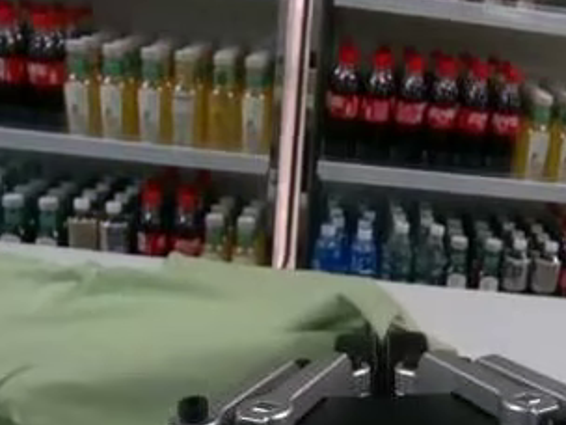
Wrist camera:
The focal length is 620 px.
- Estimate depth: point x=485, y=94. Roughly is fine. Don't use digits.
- One hundred twenty-nine centimetres
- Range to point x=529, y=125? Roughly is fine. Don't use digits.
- One hundred twenty-nine centimetres
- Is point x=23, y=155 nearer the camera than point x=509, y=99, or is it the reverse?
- Point x=509, y=99
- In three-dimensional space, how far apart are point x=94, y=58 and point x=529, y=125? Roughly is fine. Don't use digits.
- Ninety-four centimetres
